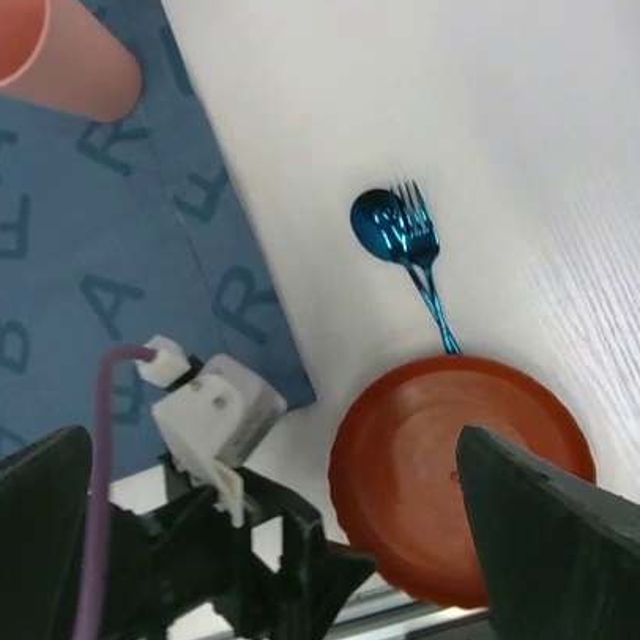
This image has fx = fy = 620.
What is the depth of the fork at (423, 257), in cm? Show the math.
Physical size ≈ 12.5 cm
Endpoints: (399, 183), (456, 354)
Size in pixels = √((456 − 399)² + (354 − 183)²) = 180 px
Depth = focal length × physical size ÷ size in pixels = 620 × 12.5 ÷ 180 = 43.1 cm
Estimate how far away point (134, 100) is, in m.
0.487
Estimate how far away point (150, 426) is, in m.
0.502
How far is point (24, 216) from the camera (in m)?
0.528
